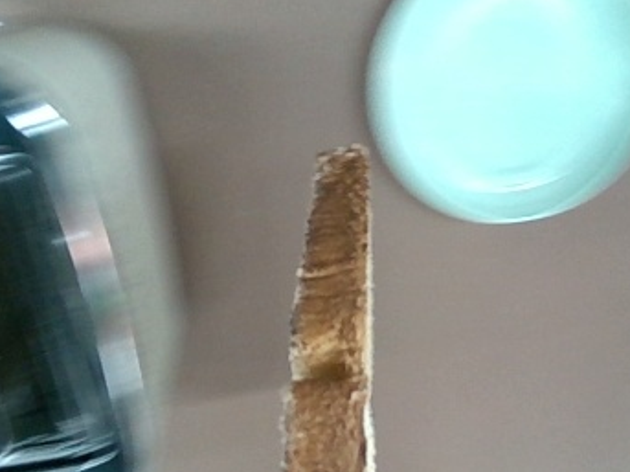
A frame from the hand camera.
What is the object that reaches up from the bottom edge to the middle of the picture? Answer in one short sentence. It looks like a piece of bread or toast with a brown crust, seen edge-on.
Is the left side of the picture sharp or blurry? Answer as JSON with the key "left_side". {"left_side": "blurry"}
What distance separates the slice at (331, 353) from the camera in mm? 125
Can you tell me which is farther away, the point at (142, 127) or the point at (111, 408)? point at (142, 127)
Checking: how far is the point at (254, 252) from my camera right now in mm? 531
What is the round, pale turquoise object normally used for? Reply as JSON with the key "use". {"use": "holding or serving food"}
